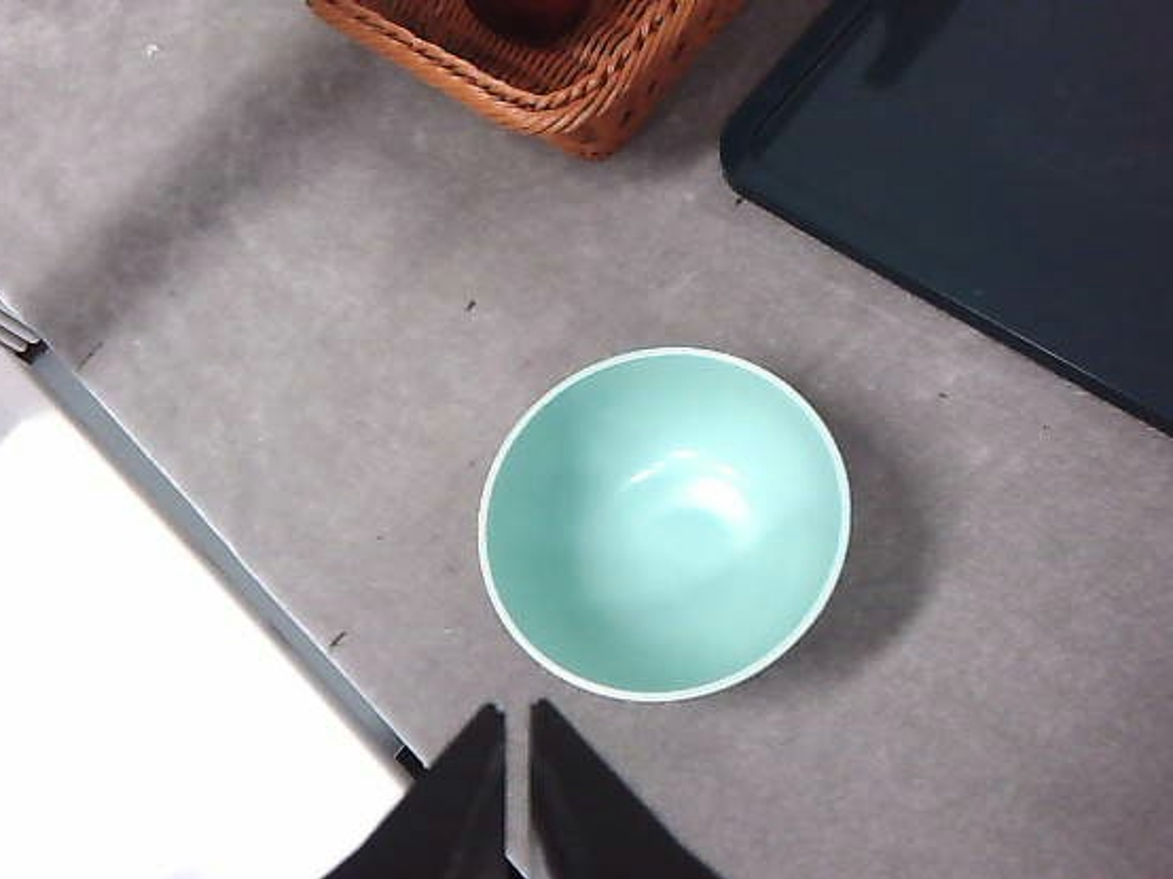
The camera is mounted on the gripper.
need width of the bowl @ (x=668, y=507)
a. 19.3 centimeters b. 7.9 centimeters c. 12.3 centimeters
c
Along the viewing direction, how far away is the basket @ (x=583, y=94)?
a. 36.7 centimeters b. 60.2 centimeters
a
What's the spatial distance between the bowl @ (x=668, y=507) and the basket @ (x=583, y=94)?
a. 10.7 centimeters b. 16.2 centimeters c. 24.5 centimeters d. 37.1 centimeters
b
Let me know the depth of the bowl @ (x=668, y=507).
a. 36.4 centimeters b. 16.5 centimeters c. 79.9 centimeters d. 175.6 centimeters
a
